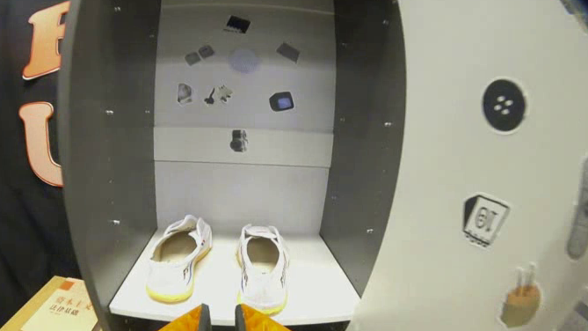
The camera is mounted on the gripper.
The cabinet shelf located at (317,301) sits 36.4 cm from the camera.
Comparing the surface at (122,133) with the open door located at (441,151), the nearer to the camera is the open door located at (441,151).
The surface at (363,317) is at a depth of 30.7 cm.
The photo places the surface at (383,58) at a depth of 34.8 cm.
The surface at (401,118) is at a depth of 31.5 cm.
The distance from the camera to the surface at (253,235) is 40.0 cm.
Looking through the camera, the surface at (109,49) is about 27.6 cm away.
In this image, the depth of the surface at (161,259) is roughly 33.1 cm.
